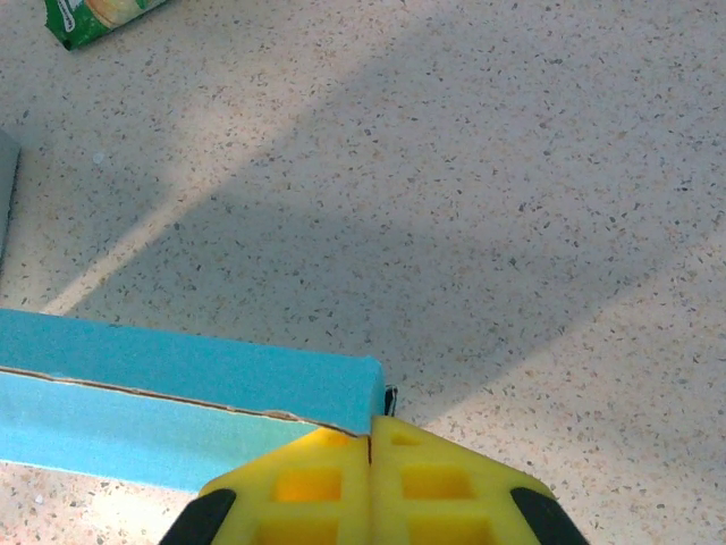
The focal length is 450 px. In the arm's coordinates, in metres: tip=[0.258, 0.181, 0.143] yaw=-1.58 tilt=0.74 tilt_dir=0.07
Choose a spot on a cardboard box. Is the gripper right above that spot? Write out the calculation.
Cardboard box: pixel (111, 402)
Going straight down, the gripper lands at: (388, 420)
Gap right in the image ~ -0.058 m
Gap up in the image ~ 0.008 m
Image right, in the arm's axes = (cos(yaw), sin(yaw)) = (cos(-1.58), sin(-1.58)) = (-0.009, -1.000)
Image up, in the arm's axes = (-sin(yaw), cos(yaw)) = (1.000, -0.009)
Move = gap right * image right + gap up * image up = -0.058 * (-0.009, -1.000) + 0.008 * (1.000, -0.009) = (0.009, 0.058) m
Target = tip + move = (0.258, 0.181) + (0.009, 0.058) = (0.267, 0.239) m
Length of the move = sqrt(0.009**2 + 0.058**2) = 0.059 m
Lined up (within 0.02 m)? 0.059 >= 0.02, so no
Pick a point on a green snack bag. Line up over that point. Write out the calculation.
Green snack bag: pixel (76, 22)
Going straight down, the gripper lands at: (388, 420)
Gap right in the image ~ -0.198 m
Gap up in the image ~ 0.248 m
Image right, in the arm's axes = (cos(yaw), sin(yaw)) = (cos(-1.58), sin(-1.58)) = (-0.009, -1.000)
Image up, in the arm's axes = (-sin(yaw), cos(yaw)) = (1.000, -0.009)
Move = gap right * image right + gap up * image up = -0.198 * (-0.009, -1.000) + 0.248 * (1.000, -0.009) = (0.250, 0.196) m
Target = tip + move = (0.258, 0.181) + (0.250, 0.196) = (0.508, 0.377) m
Length of the move = sqrt(0.250**2 + 0.196**2) = 0.318 m
Lined up to begin with (within 0.02 m)? 0.318 >= 0.02, so no
